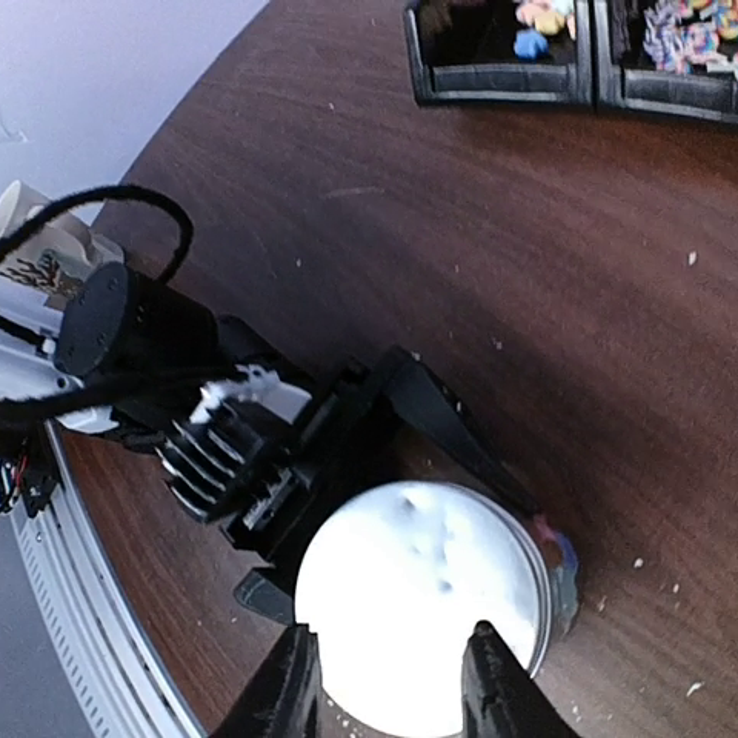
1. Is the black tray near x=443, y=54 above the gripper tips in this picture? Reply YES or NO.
YES.
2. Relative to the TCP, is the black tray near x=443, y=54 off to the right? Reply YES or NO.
YES
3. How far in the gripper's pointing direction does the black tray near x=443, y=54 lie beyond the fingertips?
Along where the gripper points, the separation between its tips and the black tray near x=443, y=54 is 11.8 inches.
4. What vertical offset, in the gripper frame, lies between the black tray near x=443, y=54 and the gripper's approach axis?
On the wrist cam picture, the black tray near x=443, y=54 is away from where the fingers aim, vertically, by 6.1 inches up.
